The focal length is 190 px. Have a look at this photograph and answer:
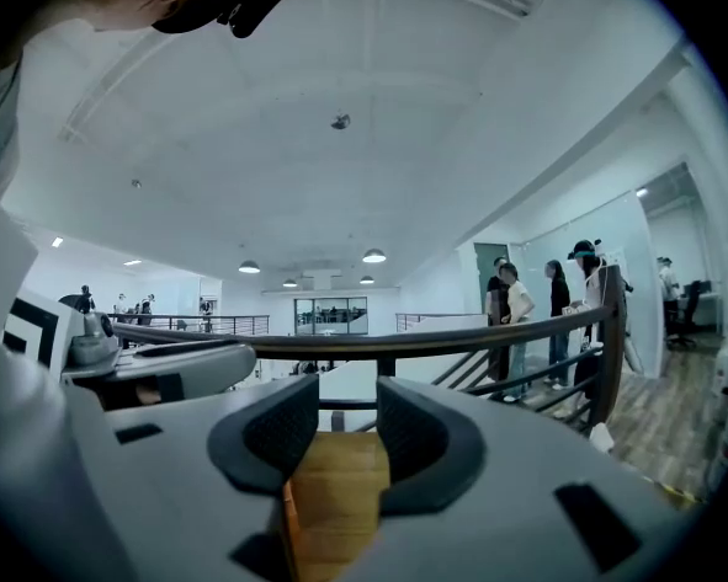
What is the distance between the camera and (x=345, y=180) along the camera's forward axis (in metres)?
2.61

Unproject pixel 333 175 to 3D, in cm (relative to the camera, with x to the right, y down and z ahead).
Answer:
(-44.7, -173.1, 248.8)

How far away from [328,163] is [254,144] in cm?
101.9

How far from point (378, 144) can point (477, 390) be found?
2681 millimetres

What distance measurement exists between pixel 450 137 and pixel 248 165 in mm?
2738

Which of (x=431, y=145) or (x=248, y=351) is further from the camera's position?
(x=431, y=145)

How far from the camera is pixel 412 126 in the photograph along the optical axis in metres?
1.75

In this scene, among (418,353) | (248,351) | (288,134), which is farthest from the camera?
(288,134)

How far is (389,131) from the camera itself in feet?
5.99

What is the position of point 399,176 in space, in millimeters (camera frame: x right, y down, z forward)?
(562, -1762, 2585)

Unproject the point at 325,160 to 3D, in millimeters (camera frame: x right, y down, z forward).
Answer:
(-512, -1803, 2222)

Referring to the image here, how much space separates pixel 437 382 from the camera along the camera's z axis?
1570 mm

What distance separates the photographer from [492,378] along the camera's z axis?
5.690 feet

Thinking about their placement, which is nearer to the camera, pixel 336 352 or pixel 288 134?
pixel 336 352

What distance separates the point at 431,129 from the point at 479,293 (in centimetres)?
245.1

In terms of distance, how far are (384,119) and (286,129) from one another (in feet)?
3.80

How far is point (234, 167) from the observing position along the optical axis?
2.02 m

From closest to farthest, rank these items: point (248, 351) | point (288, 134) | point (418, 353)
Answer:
1. point (248, 351)
2. point (418, 353)
3. point (288, 134)

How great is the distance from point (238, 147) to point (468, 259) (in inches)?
148.09

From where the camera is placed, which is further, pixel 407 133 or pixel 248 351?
pixel 407 133

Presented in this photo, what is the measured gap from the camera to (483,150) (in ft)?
4.92

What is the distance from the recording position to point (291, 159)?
2120 mm

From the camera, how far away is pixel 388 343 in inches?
18.19
